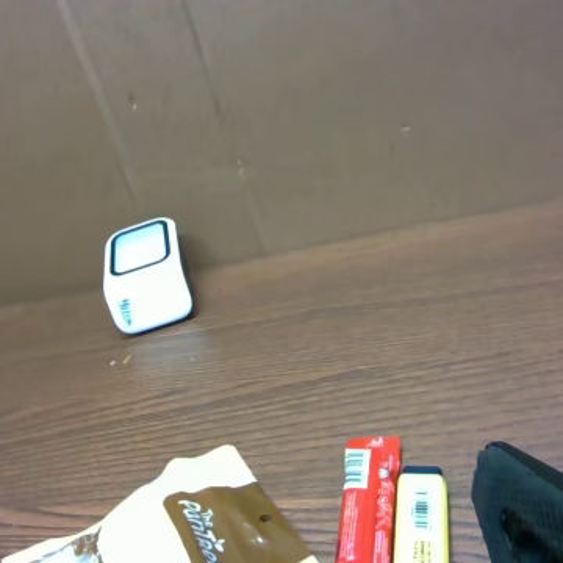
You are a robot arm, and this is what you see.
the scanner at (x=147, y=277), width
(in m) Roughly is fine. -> 0.09 metres
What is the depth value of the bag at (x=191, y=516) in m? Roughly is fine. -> 0.29 metres
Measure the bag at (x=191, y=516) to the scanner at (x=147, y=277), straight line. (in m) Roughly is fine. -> 0.29 metres
